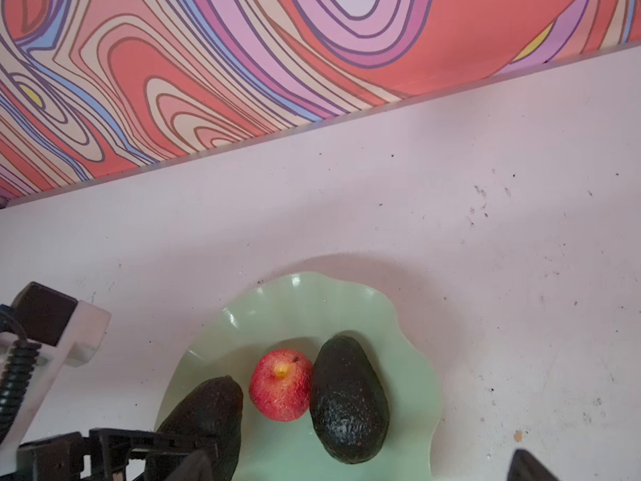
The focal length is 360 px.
What's the 3D distance the spot at pixel [216, 43] to the spot at pixel [219, 439]? [inches]
The real-world distance between the spot at pixel [216, 43] and the spot at pixel [219, 439] is approximately 17.2 inches.
Of the spot at pixel [219, 439] and the spot at pixel [230, 45], which lies nearer to the camera?
Between the spot at pixel [219, 439] and the spot at pixel [230, 45], the one that comes first in depth is the spot at pixel [219, 439].
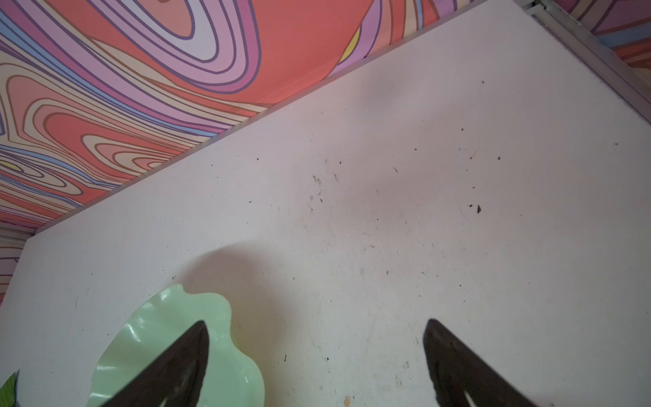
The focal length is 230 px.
What's the 3D distance the spot at pixel [553, 220] to the spot at pixel [77, 69]? [inches]
The real-world distance between the spot at pixel [553, 220] and the spot at pixel [77, 69] is approximately 23.9 inches.
Of the spot at pixel [469, 353] and the spot at pixel [251, 323], which lies nearer to the camera?
Between the spot at pixel [469, 353] and the spot at pixel [251, 323], the one that comes first in depth is the spot at pixel [469, 353].
